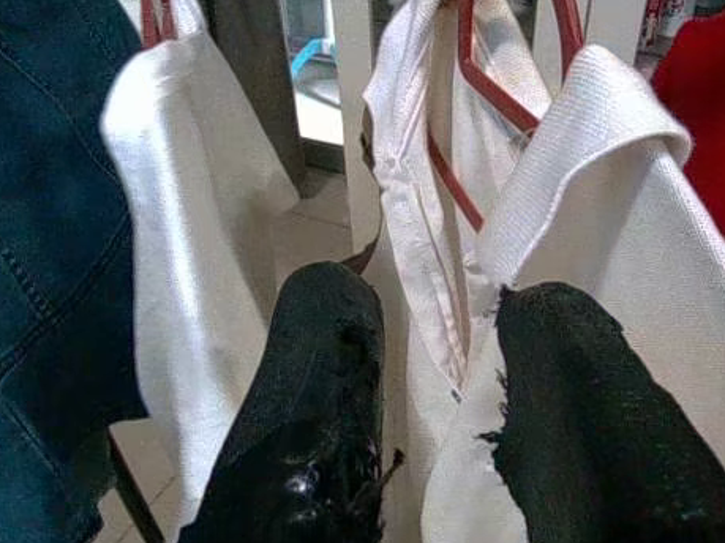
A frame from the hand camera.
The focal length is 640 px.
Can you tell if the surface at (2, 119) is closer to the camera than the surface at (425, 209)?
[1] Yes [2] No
2
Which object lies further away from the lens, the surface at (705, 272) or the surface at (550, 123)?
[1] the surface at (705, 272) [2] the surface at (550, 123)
2
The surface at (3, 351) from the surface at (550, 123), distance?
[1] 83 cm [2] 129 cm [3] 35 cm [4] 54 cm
3
